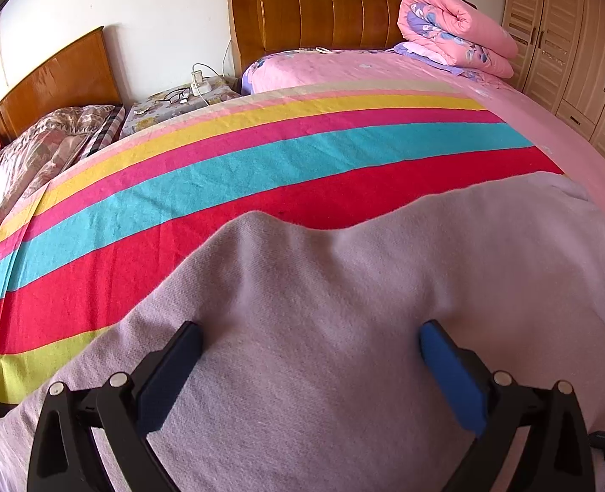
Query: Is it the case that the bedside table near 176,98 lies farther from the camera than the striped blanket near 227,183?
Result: yes
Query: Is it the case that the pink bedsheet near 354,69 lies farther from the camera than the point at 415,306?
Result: yes
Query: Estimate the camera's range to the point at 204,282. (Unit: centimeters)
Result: 11.3 cm
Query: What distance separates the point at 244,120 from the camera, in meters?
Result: 0.251 m
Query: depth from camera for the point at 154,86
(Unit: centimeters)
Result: 101.0 cm
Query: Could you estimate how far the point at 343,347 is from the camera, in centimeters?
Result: 10.0 cm
